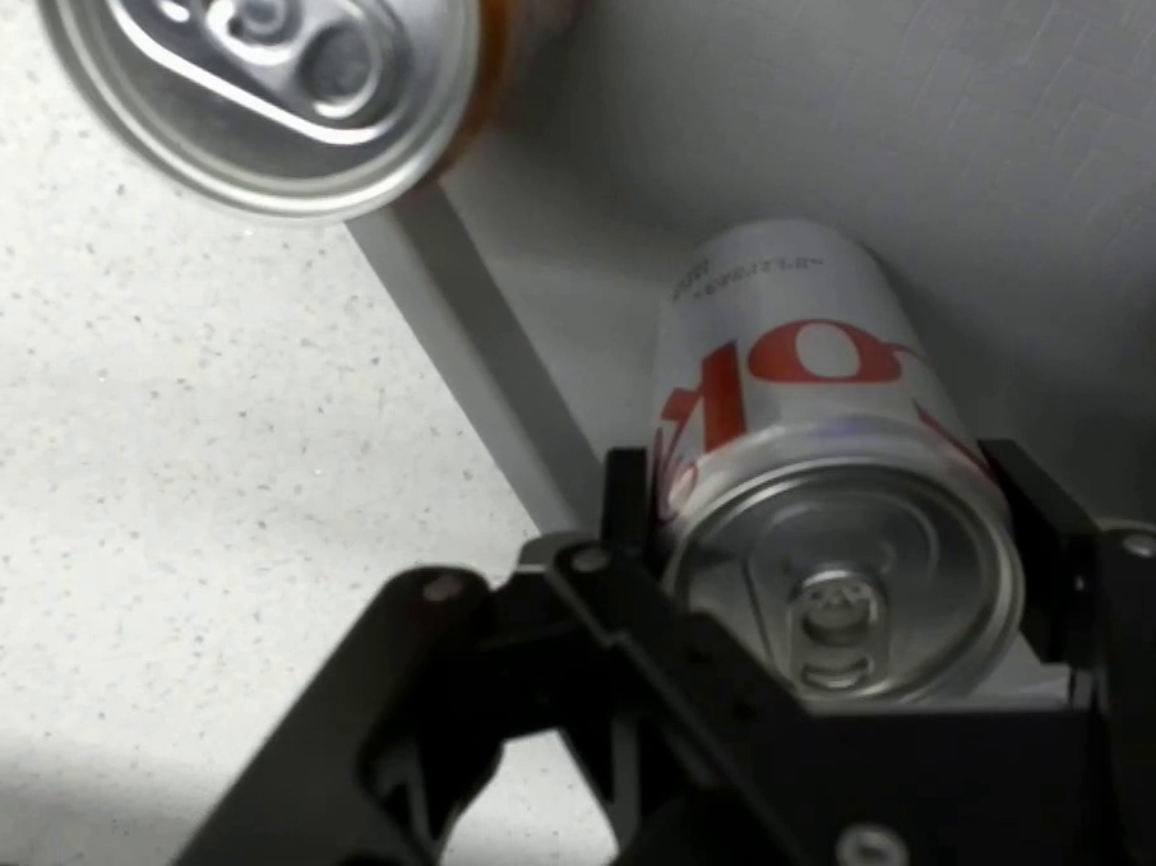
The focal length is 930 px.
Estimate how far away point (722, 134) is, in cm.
21.7
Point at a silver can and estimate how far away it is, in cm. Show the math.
Pixel: (827, 494)
Edges: (655, 484), (973, 445)
Span in pixels = sqrt((973 - 655)^2 + (484 - 445)^2) = 320 px
True span: about 5.0 cm
Depth = focal length * true span / span in pixels = 930 * 5.0 / 320 = 14.5 cm
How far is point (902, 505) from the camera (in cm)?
13.7
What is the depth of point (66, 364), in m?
0.260
